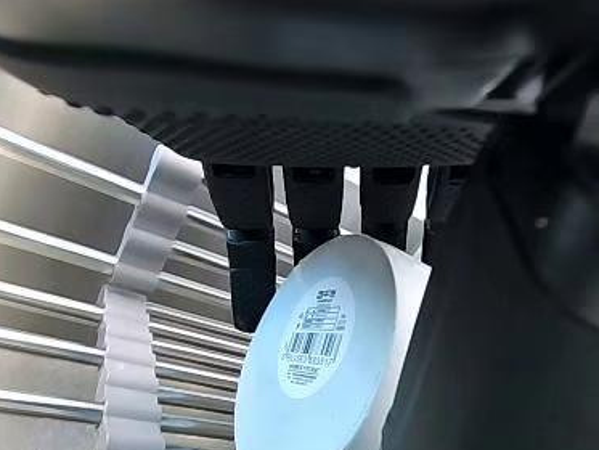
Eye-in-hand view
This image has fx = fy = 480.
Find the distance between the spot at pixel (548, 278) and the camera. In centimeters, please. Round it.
4 centimeters

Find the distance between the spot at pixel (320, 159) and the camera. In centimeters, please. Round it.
9 centimeters

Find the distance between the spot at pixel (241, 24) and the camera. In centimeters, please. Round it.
5 centimeters

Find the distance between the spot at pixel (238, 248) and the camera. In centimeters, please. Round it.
16 centimeters

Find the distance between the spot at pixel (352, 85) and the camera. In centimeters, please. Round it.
5 centimeters

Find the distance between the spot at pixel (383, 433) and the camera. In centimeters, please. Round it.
6 centimeters

